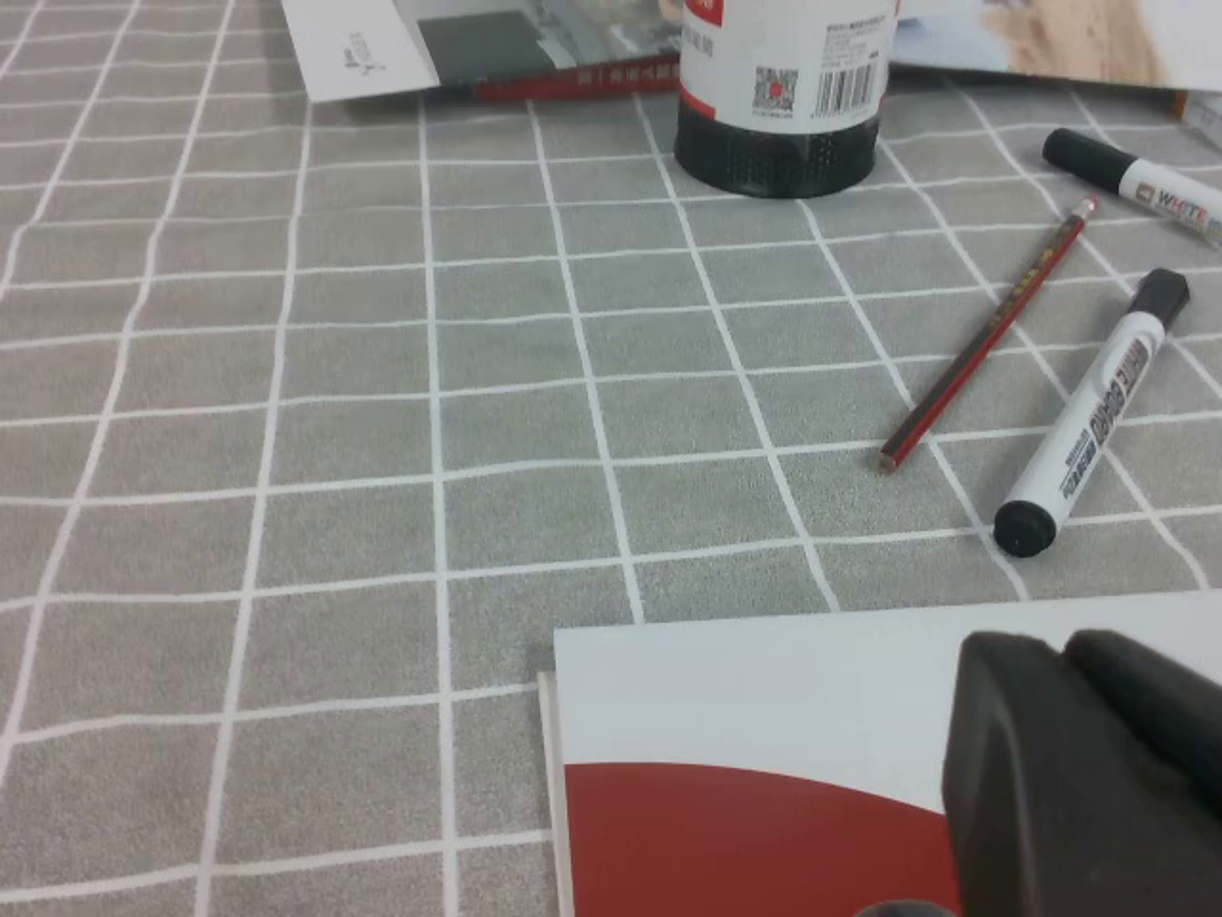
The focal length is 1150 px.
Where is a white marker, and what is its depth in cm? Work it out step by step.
Pixel: (1041, 501)
Edge pixels: (1069, 398), (1114, 426)
Apparent span = √((1114 - 1069)² + (426 - 398)²) = 53 px
Actual span ≈ 1.5 cm
Distance = focal length · actual span / apparent span = 1150 · 1.5 / 53 = 32.5 cm
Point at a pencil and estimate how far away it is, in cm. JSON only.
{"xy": [965, 363], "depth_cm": 36.4}
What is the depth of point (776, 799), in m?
0.245
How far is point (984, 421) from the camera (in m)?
0.348
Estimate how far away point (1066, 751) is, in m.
0.086
